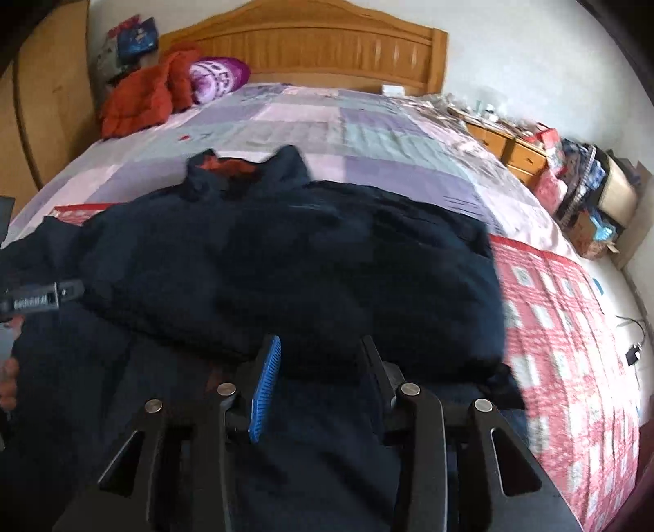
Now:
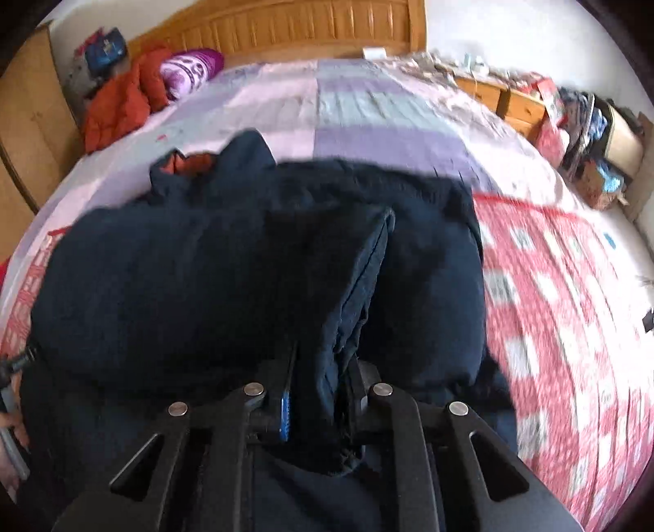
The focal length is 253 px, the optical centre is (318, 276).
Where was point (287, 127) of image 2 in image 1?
[317, 150]
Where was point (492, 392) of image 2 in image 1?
[508, 391]
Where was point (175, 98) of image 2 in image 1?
[198, 102]
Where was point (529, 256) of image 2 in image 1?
[528, 291]
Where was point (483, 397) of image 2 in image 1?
[501, 395]
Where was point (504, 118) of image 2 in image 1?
[507, 166]
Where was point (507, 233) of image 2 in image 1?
[510, 270]
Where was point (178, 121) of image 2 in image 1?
[202, 125]
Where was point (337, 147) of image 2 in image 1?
[364, 176]
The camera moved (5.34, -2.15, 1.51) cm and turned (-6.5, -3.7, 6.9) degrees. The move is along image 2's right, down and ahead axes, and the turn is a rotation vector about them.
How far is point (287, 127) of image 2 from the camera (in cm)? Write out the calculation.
Same point in image 1: (317, 150)
Lens distortion: too large to triangulate
Estimated depth ≈ 44.9 cm
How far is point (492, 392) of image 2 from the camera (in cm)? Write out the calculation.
Same point in image 1: (508, 391)
Lens distortion: too large to triangulate
Estimated depth ≈ 12.7 cm
